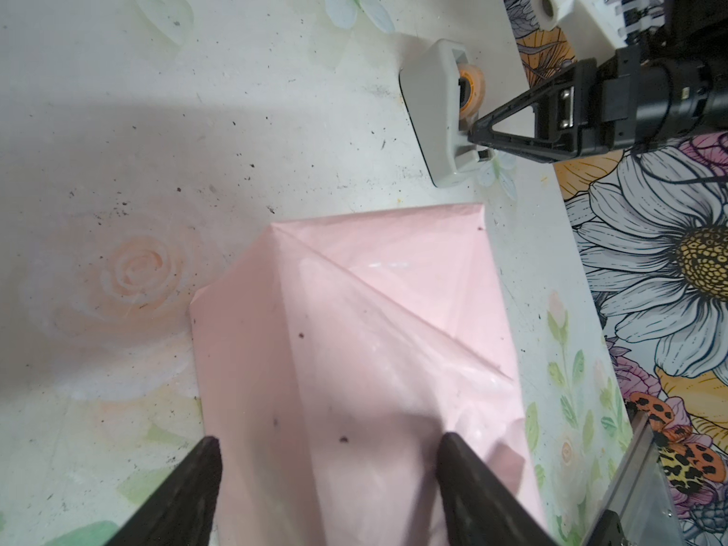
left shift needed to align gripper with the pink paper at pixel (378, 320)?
no
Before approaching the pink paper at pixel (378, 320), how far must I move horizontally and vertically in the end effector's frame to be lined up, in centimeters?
You'd move 1.4 cm right and 3.9 cm up.
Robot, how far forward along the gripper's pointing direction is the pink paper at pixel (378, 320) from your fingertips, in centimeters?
Still 0.9 cm.
